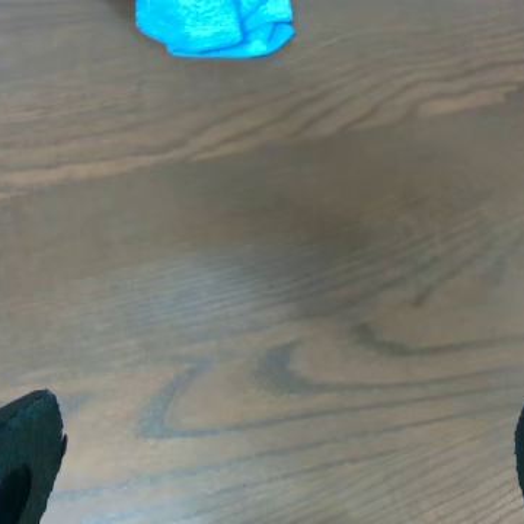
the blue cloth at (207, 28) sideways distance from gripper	3 inches to the left
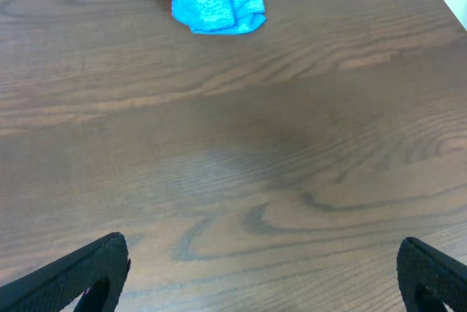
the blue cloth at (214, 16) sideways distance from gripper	3 inches to the left
